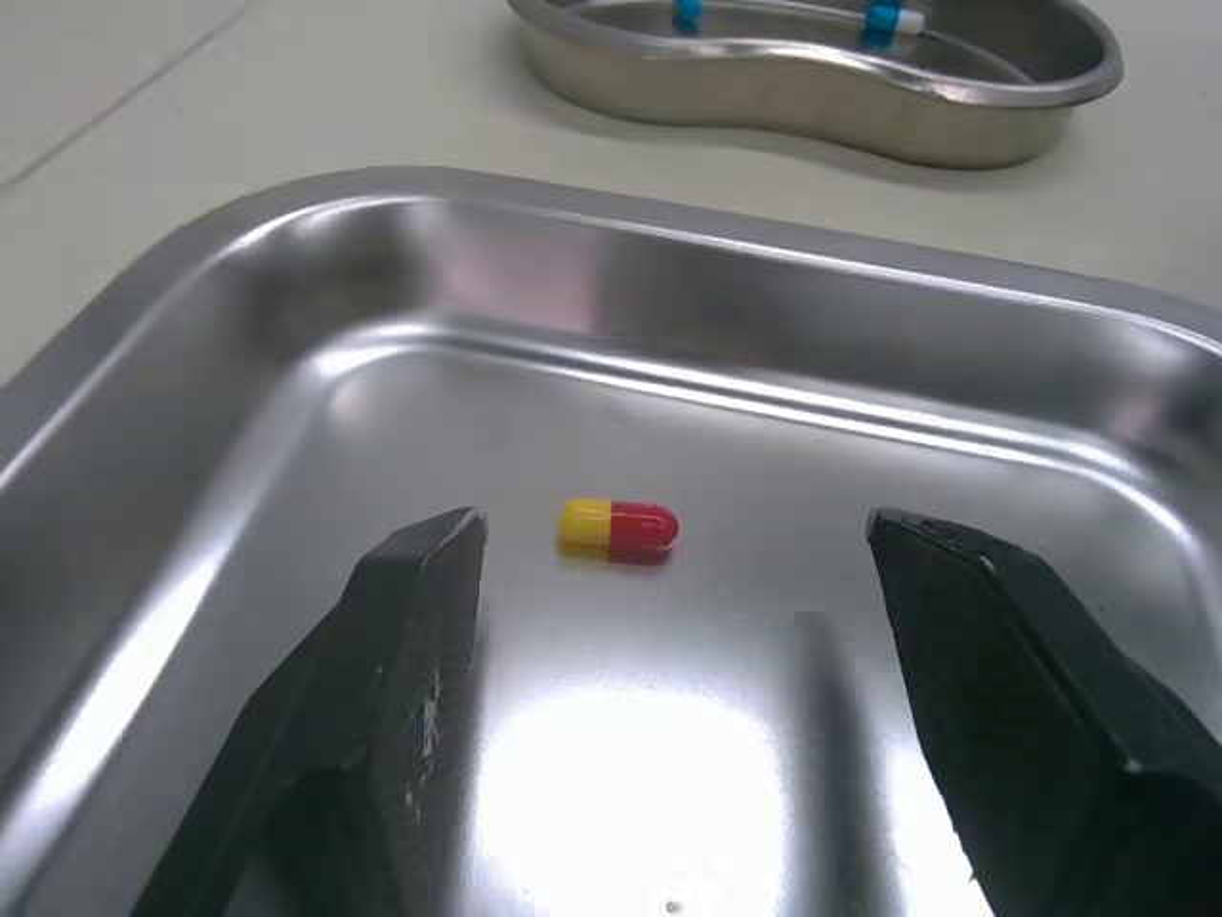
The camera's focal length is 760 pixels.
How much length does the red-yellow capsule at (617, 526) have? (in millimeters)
18mm
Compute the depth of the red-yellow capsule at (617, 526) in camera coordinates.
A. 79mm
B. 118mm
B. 118mm
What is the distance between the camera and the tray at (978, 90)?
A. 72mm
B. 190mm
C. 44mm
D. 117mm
B. 190mm
